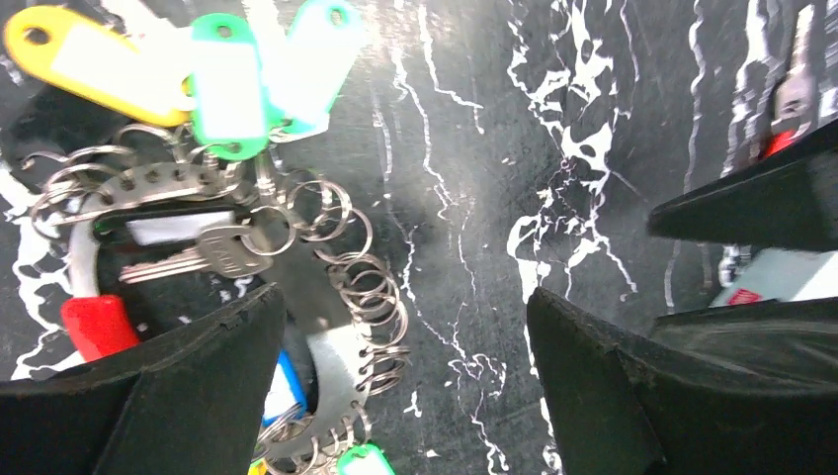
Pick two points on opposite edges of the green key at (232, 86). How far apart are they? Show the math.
True size ≈ 2.1 cm
Edges: (190, 91), (261, 83)
Apparent size = √((261 - 190)² + (91 - 83)²) = 71 px
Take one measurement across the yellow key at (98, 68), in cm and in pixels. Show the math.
True size ≈ 2.1 cm
Edges: (86, 98), (113, 33)
Apparent size = √((113 - 86)² + (98 - 33)²) = 70 px
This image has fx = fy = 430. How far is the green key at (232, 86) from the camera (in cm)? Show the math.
Depth = focal length · true size / apparent size = 430 · 2.1 / 71 = 12.7 cm
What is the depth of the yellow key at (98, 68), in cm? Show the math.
Depth = focal length · true size / apparent size = 430 · 2.1 / 70 = 12.9 cm
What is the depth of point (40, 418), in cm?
5.1
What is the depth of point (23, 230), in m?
0.139
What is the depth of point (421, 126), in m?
0.169
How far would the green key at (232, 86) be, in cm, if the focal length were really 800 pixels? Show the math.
Depth = focal length · true size / apparent size = 800 · 2.1 / 71 = 23.7 cm
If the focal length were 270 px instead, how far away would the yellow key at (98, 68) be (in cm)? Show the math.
Depth = focal length · true size / apparent size = 270 · 2.1 / 70 = 8.1 cm
